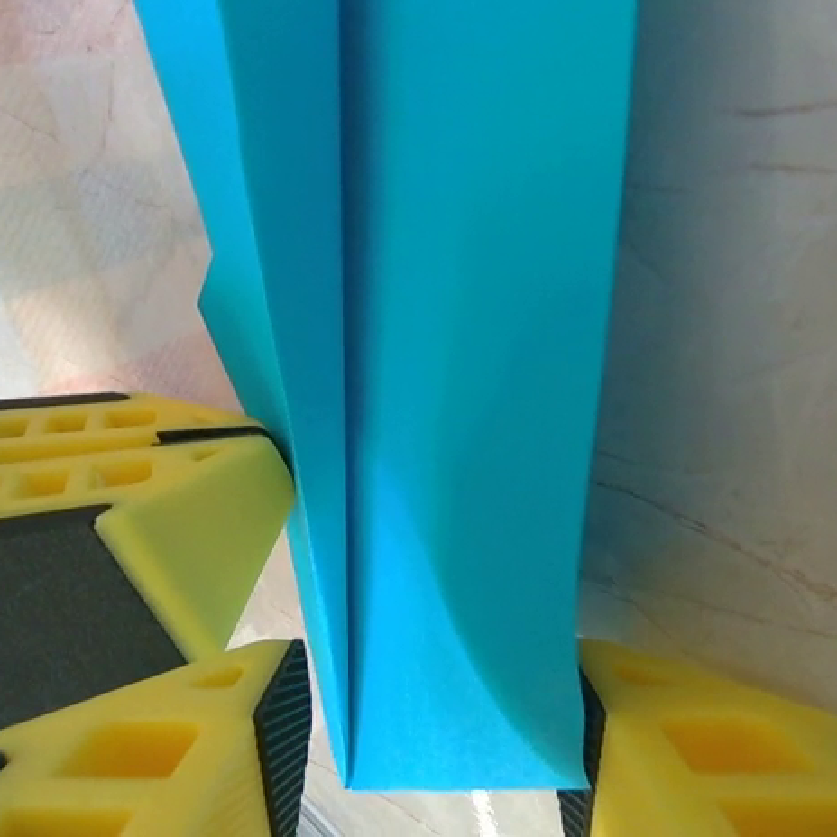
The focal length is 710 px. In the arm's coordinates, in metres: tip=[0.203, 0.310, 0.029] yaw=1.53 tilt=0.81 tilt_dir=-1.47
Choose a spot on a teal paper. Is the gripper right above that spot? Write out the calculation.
Teal paper: pixel (466, 116)
Spot straight below the gripper: (469, 638)
Error right in the image ~ -0.006 m
Error up in the image ~ 0.066 m
Image right, in the arm's axes = (cos(yaw), sin(yaw)) = (cos(1.53), sin(1.53)) = (0.041, 0.999)
Image up, in the arm's axes = (-sin(yaw), cos(yaw)) = (-0.999, 0.041)
Move = error right * image right + error up * image up = -0.006 * (0.041, 0.999) + 0.066 * (-0.999, 0.041) = (-0.066, -0.003) m
Goal = tip + move = (0.203, 0.310) + (-0.066, -0.003) = (0.137, 0.307) m
Length of the move = sqrt((-0.066)**2 + (-0.003)**2) = 0.066 m
Lined up (within 0.02 m)? 0.066 >= 0.02, so no
